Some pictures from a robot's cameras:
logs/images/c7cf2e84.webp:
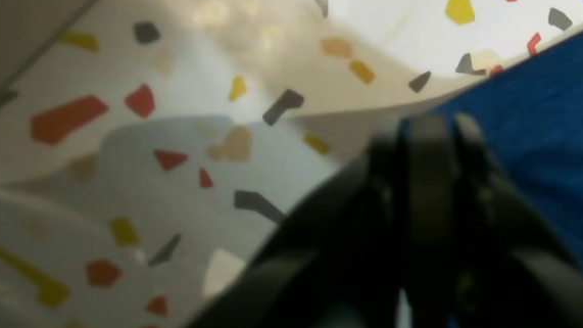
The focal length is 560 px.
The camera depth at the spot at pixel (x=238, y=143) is 19.6 centimetres.
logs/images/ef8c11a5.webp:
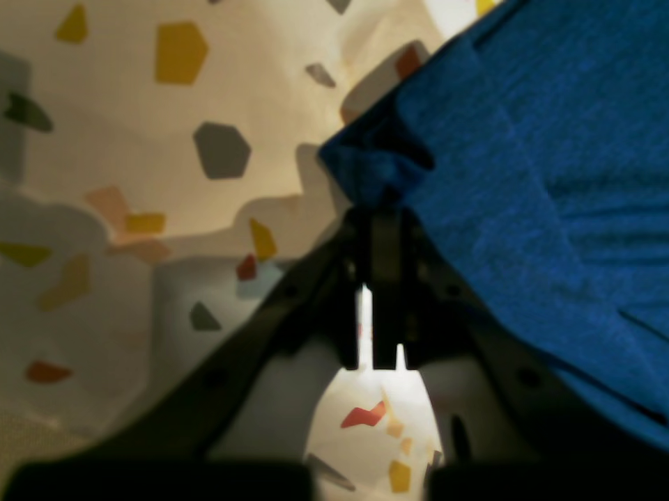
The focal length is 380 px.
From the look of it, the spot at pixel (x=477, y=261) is 12.9 centimetres from the camera.
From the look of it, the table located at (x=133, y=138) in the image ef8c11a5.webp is 9.8 centimetres from the camera.
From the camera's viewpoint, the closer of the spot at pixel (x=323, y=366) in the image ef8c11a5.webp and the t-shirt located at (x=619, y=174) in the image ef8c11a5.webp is the spot at pixel (x=323, y=366) in the image ef8c11a5.webp.
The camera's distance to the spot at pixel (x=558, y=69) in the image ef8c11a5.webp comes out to 11.2 centimetres.
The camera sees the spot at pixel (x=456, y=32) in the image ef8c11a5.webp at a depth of 10.8 centimetres.
